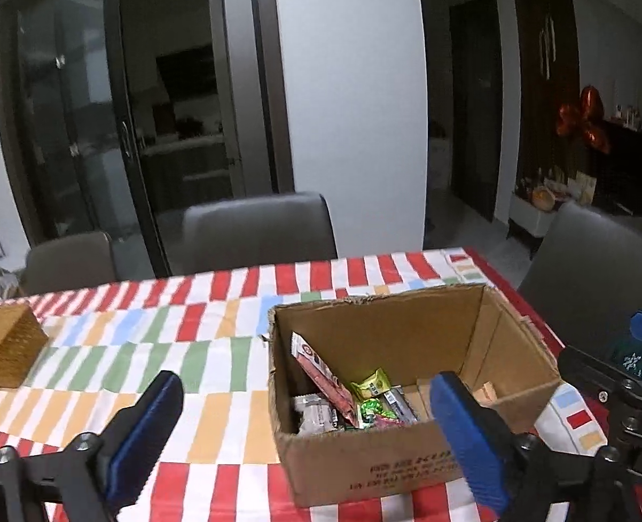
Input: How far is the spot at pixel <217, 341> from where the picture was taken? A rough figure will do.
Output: 19 in
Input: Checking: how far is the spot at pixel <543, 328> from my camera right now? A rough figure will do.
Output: 18 in
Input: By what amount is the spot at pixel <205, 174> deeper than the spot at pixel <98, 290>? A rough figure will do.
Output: 102 in
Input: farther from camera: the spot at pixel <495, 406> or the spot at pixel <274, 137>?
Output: the spot at pixel <274, 137>
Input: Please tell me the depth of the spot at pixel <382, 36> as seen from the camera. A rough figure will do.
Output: 43 in
